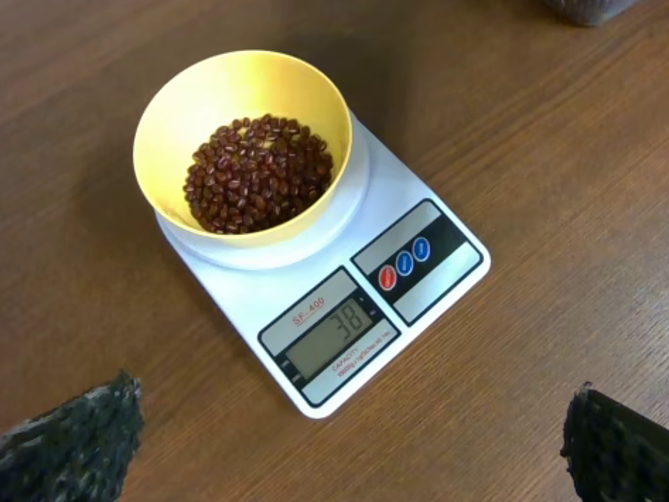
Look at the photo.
1. How far in front of the tool tip does the pale yellow bowl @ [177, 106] sit along the tool axis, ignoring sideways offset in centimeters?
around 21.1 centimetres
2. Before approaching the pale yellow bowl, how far must I move horizontally and vertically to be lined up in centimeters?
left: 10.9 centimetres, up: 2.8 centimetres
3. side-to-side offset of the beans from fingertips
I need it in centimeters.
left: 6.3 centimetres
4. How big is the gap between the gripper tips and the white scale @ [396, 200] in centimeters?
around 22.1 centimetres
5. How far the fingers are from the grey display in centimeters?
around 18.3 centimetres
